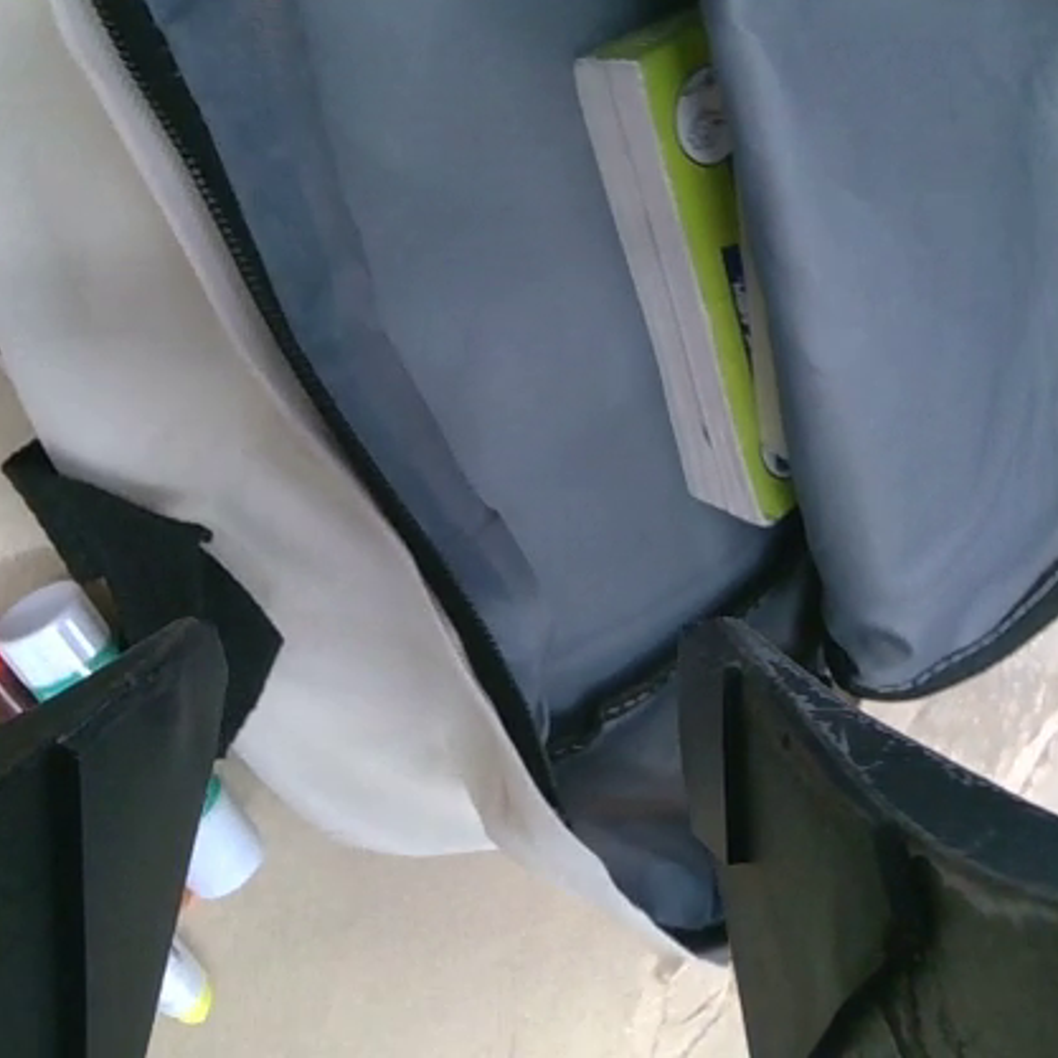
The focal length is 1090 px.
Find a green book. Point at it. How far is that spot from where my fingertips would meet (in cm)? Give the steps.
Where the fingertips would meet: pixel (463, 645), depth ≈ 14.8 cm
Green book: pixel (650, 95), depth ≈ 24.8 cm
Forward = object depth - fingertip depth = 24.8 - 14.8 = 10.0 cm
Right of the fingertips ≈ 3.7 cm
Down from the fingertips ≈ -10.8 cm
Distance = √(forward² + right² + down²) = √(10.0² + 3.7² + (-10.8)²) = 15.2 cm
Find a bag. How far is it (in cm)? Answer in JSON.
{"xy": [247, 31], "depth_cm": 18.0}
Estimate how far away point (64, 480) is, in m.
0.192
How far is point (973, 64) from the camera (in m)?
0.243
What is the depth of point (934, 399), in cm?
26.6
